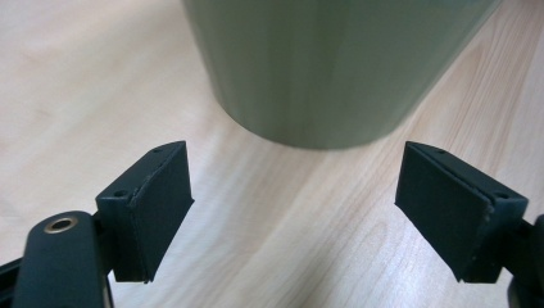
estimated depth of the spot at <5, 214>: 6 inches.
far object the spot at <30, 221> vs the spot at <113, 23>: The spot at <113, 23>.
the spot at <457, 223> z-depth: 3 inches.
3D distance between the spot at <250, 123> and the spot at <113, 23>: 8 inches.
